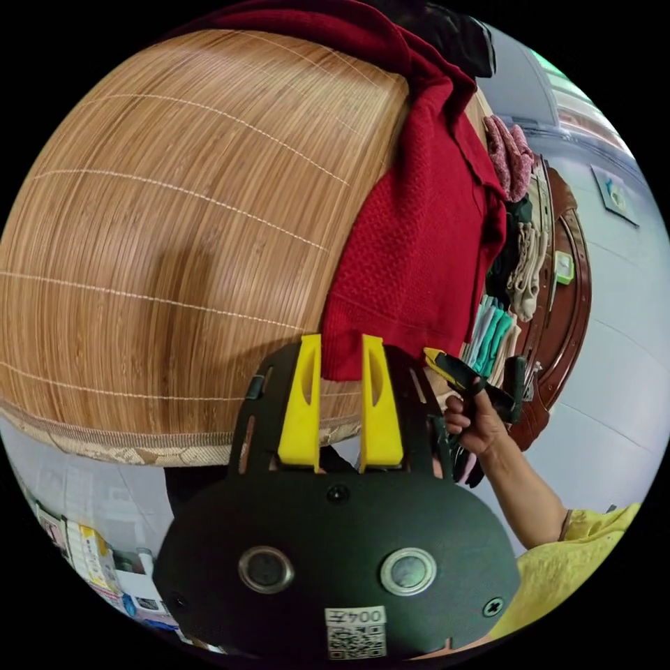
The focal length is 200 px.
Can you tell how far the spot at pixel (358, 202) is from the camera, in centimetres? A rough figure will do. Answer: Approximately 20 cm.
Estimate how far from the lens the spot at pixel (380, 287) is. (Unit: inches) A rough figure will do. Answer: Approximately 10 in.
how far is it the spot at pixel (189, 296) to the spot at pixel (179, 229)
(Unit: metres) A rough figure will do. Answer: Approximately 0.06 m.
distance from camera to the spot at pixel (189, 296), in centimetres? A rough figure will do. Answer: Approximately 13 cm.
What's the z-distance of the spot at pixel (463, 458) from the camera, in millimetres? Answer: Approximately 791 mm.
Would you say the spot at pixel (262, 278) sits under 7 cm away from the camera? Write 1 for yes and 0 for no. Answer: 0
